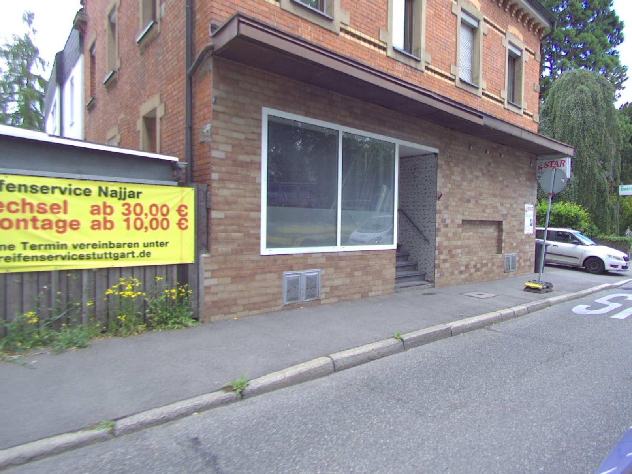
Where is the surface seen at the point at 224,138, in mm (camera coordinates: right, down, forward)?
(-1287, -1347, 5596)

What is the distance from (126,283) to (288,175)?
24.4ft

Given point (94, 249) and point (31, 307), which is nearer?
point (31, 307)

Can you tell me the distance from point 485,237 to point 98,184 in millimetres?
9301

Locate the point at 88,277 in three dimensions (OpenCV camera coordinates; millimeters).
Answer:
(-2682, 461, 4736)

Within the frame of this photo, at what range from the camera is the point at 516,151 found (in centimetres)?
1128

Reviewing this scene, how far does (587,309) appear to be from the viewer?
25.4ft

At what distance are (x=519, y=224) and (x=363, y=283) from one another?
6.70m

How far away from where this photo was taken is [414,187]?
9443 millimetres

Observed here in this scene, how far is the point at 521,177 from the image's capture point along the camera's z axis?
11.5 m

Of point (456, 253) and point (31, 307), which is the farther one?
point (456, 253)

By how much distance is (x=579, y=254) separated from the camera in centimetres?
1397

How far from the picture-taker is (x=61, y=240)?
4575mm

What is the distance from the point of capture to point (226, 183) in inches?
222

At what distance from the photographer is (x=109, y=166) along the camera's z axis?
500 cm

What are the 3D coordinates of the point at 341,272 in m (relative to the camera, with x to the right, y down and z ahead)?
(0.47, 0.62, 7.10)

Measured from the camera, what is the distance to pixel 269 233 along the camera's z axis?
6227 mm

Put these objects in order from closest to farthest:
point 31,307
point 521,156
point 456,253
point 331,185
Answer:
point 31,307 → point 456,253 → point 521,156 → point 331,185

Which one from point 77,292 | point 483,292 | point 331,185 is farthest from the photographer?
point 331,185

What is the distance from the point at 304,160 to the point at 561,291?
300 inches

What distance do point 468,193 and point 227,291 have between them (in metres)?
6.72

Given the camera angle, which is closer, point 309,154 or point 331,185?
point 309,154

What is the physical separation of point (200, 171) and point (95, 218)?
157cm
